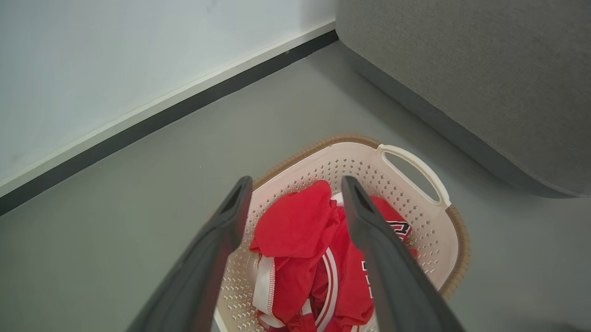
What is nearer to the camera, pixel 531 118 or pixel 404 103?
pixel 531 118

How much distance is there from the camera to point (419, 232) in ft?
1.069

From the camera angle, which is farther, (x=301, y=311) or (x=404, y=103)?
(x=404, y=103)

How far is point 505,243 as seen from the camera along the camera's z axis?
377 mm

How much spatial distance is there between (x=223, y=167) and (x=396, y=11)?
0.425 m

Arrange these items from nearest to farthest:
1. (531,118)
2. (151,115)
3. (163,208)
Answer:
(531,118) < (163,208) < (151,115)

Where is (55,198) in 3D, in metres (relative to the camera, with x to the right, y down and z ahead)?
(-0.516, 0.050, 0.449)

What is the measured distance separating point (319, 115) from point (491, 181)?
0.382 metres

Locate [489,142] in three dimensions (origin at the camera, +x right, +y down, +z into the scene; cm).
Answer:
(31.0, -5.3, 34.7)

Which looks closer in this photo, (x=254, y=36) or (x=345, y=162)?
(x=345, y=162)

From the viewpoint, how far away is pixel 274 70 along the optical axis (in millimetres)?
603

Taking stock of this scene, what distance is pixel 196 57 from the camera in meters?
0.474

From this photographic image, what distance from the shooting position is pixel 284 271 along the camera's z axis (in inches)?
12.18

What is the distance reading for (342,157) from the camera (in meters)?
0.351

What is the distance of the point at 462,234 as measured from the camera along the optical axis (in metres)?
0.250

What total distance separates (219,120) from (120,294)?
39.5 centimetres

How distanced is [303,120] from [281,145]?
8.6 centimetres

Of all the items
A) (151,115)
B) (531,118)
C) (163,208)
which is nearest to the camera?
(531,118)

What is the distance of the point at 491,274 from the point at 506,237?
8.0 centimetres

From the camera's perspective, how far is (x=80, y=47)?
0.350m

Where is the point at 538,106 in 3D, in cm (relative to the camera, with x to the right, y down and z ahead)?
(31.1, -8.9, 26.9)

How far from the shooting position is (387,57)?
1.370 feet

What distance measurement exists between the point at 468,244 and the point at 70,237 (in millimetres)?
654
